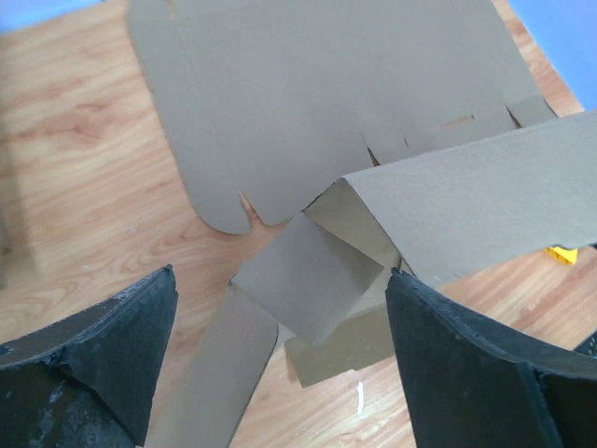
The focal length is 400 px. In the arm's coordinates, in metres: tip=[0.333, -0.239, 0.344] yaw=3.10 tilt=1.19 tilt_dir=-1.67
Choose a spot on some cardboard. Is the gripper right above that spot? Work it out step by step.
Cardboard: at (298, 84)
Where the gripper would land: (239, 324)
Offset right in the picture ≈ 0.065 m
Offset up in the picture ≈ 0.316 m
Picture right, in the arm's axes = (cos(yaw), sin(yaw)) = (cos(3.10), sin(3.10)) = (-0.999, 0.042)
Picture up, in the arm's axes = (-sin(yaw), cos(yaw)) = (-0.042, -0.999)
Move = offset right × picture right + offset up × picture up = 0.065 × (-0.999, 0.042) + 0.316 × (-0.042, -0.999) = (-0.078, -0.313) m
Target = tip + move = (0.333, -0.239) + (-0.078, -0.313) = (0.255, -0.552) m
Distance to move = √((-0.078)² + (-0.313)²) = 0.323 m
Lined up (within 0.02 m)? 0.323 ≥ 0.02, so no
